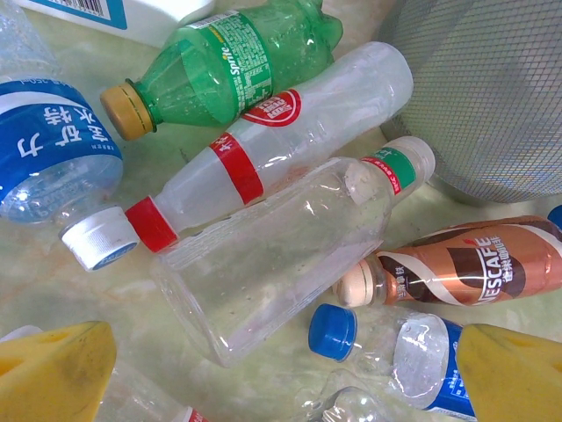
Does the gripper move toward the yellow cap at <128, 112> when it travels right? (Y/N)
N
With respect to the brown coffee-labelled bottle at <457, 268>, is the white cap at <100, 238> on the right or the left as seen in the photo?
left
If someone slid the yellow cap at <128, 112> over to the white cap at <100, 238>, would it travel up or down in the frame?
down
If the yellow cap at <128, 112> were slid to the brown coffee-labelled bottle at <457, 268>, which way would it move in the image, down or up?
down
In the direction the gripper is pointing, would moving 90 millimeters leave the fingertips short of the white cap at <100, 238>? (Y/N)
N
